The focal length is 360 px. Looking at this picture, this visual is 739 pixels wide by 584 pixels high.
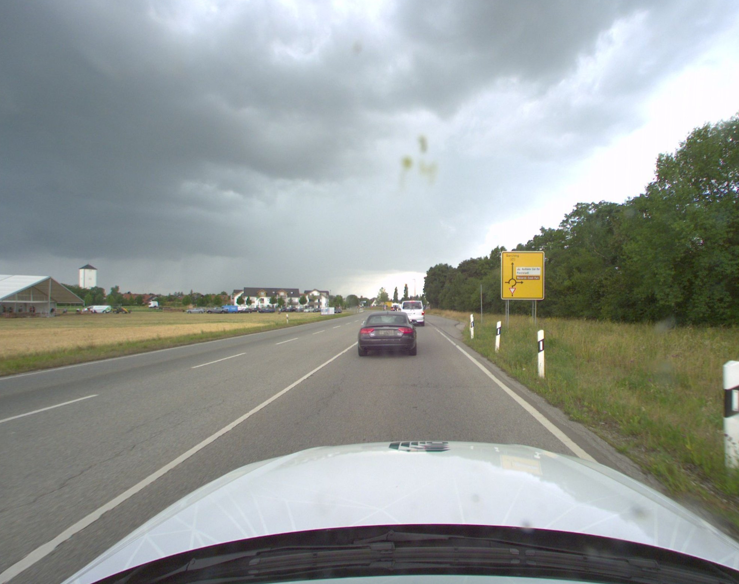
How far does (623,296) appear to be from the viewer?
20341mm

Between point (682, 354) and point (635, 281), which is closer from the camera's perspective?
point (682, 354)

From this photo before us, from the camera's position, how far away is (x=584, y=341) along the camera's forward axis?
12544 millimetres

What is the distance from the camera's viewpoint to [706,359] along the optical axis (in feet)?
26.3

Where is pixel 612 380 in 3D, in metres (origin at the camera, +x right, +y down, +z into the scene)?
(4.80, 1.73, 6.53)

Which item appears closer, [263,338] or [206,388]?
[206,388]

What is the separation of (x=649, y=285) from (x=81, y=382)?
21.1 m

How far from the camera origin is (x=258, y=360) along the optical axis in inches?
440

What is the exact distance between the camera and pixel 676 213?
14.0 m

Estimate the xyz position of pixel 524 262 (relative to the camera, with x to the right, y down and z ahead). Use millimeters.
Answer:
(9597, -1798, 21301)

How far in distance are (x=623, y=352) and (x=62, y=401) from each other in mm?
13226

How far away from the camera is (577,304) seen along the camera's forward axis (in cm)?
2698

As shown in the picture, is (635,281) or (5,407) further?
(635,281)

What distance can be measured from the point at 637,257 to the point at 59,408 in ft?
62.6

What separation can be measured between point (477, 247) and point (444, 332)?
5717mm

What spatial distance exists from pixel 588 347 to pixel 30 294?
105 meters

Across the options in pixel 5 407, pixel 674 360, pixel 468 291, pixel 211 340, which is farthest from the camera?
pixel 468 291

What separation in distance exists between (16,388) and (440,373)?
8.77 meters

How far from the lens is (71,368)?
36.7 ft

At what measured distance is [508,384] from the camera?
6.80m

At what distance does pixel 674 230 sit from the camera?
45.3ft

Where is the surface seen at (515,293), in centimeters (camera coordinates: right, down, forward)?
(904, 7, 2133)

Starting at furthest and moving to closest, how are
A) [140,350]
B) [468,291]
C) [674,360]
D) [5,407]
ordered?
1. [468,291]
2. [140,350]
3. [674,360]
4. [5,407]
